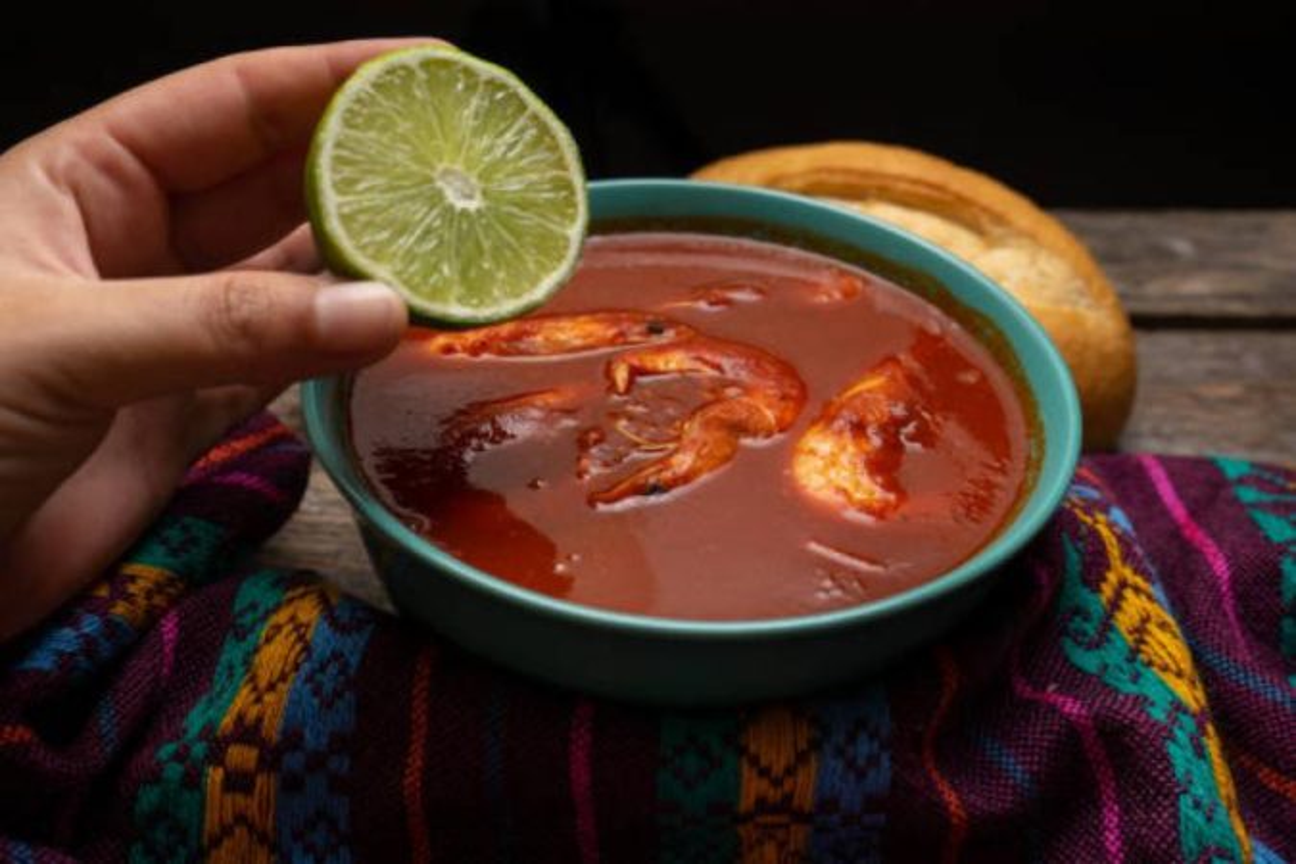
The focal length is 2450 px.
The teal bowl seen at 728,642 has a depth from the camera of 42.8 centimetres.
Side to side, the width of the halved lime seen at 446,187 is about 5.4 centimetres.
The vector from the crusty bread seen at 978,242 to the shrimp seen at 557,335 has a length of 17.6 centimetres.
